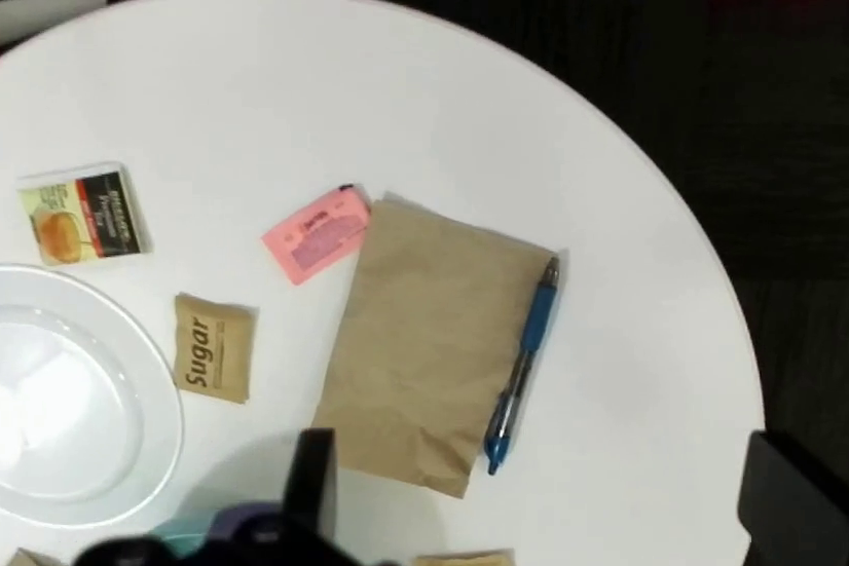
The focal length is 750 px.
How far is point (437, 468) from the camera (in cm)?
45.1
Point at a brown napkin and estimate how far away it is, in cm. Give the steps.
Position in the image: (446, 275)
Edges: (381, 476), (464, 224)
Apparent span = √((464 − 381)² + (476 − 224)²) = 265 px
Real span ≈ 15.6 cm
Depth = focal length × real span / apparent span = 750 × 15.6 / 265 = 44.2 cm
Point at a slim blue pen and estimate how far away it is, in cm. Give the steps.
Position in the image: (542, 301)
Edges: (488, 469), (556, 257)
Apparent span = √((556 − 488)² + (469 − 257)²) = 223 px
Real span ≈ 13.1 cm
Depth = focal length × real span / apparent span = 750 × 13.1 / 223 = 44.1 cm
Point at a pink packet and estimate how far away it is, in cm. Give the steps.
Position in the image: (314, 237)
Edges: (278, 261), (366, 206)
Apparent span = √((366 − 278)² + (261 − 206)²) = 104 px
Real span ≈ 5.9 cm
Depth = focal length × real span / apparent span = 750 × 5.9 / 104 = 42.5 cm
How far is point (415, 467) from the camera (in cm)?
45.2
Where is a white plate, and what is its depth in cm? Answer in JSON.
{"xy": [40, 393], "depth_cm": 47.4}
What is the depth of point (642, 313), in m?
0.43
